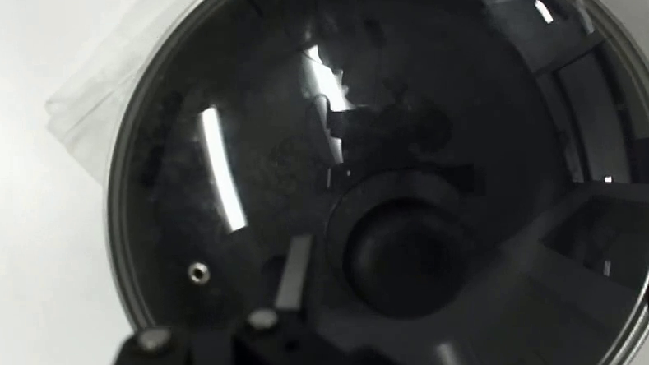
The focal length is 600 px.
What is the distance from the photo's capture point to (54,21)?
36.6 centimetres

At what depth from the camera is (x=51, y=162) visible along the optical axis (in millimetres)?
379

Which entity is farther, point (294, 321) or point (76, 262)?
point (76, 262)

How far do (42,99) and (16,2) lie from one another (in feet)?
0.187

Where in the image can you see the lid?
(253, 164)

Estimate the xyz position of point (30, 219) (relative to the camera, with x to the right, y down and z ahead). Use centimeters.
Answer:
(-18.0, 2.3, 38.7)

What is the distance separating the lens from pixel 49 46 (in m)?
0.368

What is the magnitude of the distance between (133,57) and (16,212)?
0.399 ft

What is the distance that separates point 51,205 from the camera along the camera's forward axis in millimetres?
384

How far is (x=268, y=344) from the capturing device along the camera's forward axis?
109 mm

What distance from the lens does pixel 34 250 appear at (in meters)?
0.390

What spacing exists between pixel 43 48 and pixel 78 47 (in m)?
0.021

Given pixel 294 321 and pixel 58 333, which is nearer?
pixel 294 321

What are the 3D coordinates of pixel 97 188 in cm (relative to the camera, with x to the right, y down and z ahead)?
(-13.8, 0.4, 38.1)

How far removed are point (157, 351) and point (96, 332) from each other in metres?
0.325

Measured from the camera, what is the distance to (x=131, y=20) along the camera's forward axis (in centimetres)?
36.2

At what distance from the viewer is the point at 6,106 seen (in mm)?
375
